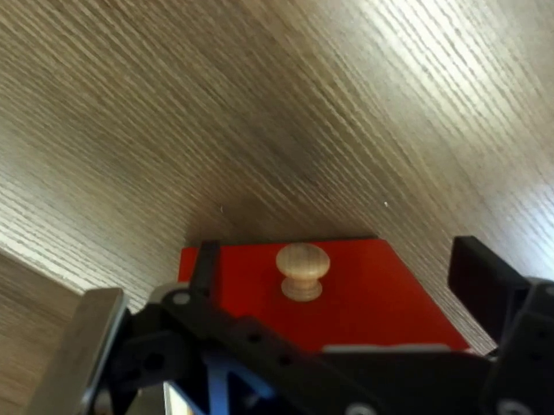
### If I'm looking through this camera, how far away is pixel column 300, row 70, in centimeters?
20.0 centimeters

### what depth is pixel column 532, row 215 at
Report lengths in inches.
9.9 inches

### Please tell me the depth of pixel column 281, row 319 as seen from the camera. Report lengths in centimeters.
17.5 centimeters

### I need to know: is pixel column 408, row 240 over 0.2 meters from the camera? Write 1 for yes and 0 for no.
1

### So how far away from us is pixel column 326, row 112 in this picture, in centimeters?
21.0 centimeters

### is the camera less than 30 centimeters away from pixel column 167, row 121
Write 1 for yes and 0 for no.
1

